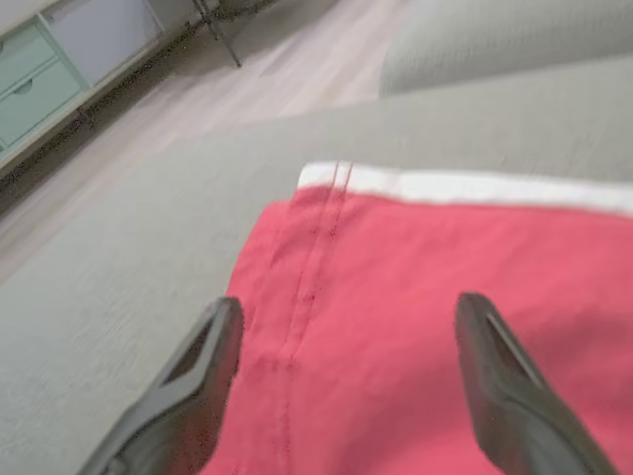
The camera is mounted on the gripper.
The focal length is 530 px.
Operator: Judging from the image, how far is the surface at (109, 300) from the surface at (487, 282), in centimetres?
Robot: 26.8
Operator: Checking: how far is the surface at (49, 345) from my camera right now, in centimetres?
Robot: 33.4
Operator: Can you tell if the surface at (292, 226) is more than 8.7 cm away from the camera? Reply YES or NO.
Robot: YES
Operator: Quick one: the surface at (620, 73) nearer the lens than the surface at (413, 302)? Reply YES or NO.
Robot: NO
